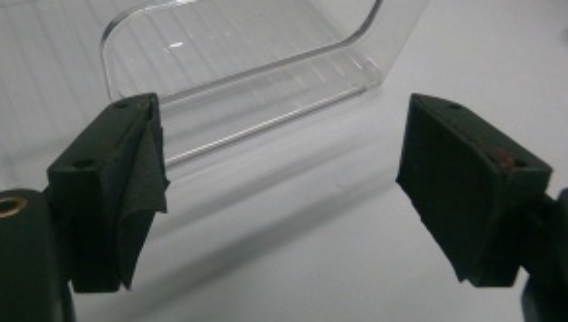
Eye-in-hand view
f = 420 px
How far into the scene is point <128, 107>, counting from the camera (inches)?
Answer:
It's about 3.7in away.
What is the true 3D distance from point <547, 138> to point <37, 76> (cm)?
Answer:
Approximately 20.4cm.
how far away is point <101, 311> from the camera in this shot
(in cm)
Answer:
About 11.8cm from the camera.
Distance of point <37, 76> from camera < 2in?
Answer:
nope
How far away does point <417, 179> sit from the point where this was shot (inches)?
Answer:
Estimated at 4.1in.
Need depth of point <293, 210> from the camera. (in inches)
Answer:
Around 5.9in.
